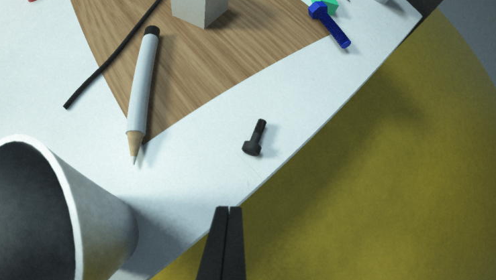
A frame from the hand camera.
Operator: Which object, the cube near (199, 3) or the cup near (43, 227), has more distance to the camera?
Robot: The cube is farther.
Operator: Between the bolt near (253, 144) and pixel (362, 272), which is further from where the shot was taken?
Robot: Pixel (362, 272) is deeper.
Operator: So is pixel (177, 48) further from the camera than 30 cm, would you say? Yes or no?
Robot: No.
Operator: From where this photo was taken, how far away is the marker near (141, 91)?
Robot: I'd say 16.9 cm.
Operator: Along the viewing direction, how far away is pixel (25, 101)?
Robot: I'd estimate 15.7 cm.
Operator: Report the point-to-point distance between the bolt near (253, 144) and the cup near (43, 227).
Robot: That's roughly 17.0 cm.
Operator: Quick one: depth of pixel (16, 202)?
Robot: Roughly 7.2 cm.
